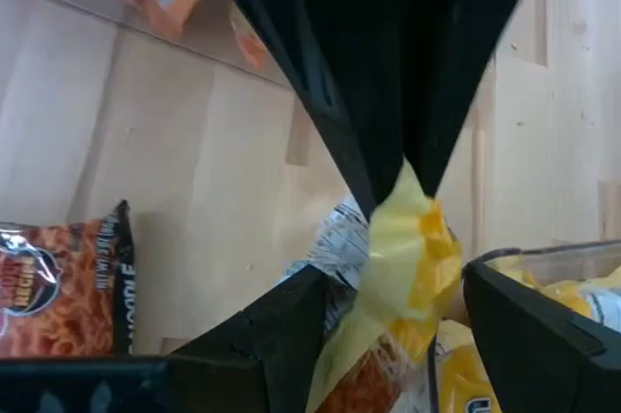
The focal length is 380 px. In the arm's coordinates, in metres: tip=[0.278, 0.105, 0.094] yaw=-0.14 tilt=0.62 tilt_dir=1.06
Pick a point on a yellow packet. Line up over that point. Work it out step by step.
Yellow packet: pixel (370, 368)
Going straight down, the gripper lands at: (396, 278)
Offset right in the picture ≈ -0.011 m
Offset up in the picture ≈ -0.022 m
Picture right, in the arm's axes = (cos(yaw), sin(yaw)) = (cos(-0.14), sin(-0.14)) = (0.990, -0.140)
Picture up, in the arm's axes = (-sin(yaw), cos(yaw)) = (0.140, 0.990)
Move = offset right × picture right + offset up × picture up = -0.011 × (0.990, -0.140) + (-0.022) × (0.140, 0.990) = (-0.014, -0.020) m
Goal = tip + move = (0.278, 0.105) + (-0.014, -0.020) = (0.264, 0.085) m
Distance to move = √((-0.014)² + (-0.020)²) = 0.024 m
Already lined up (within 0.02 m)? 0.024 ≥ 0.02, so no
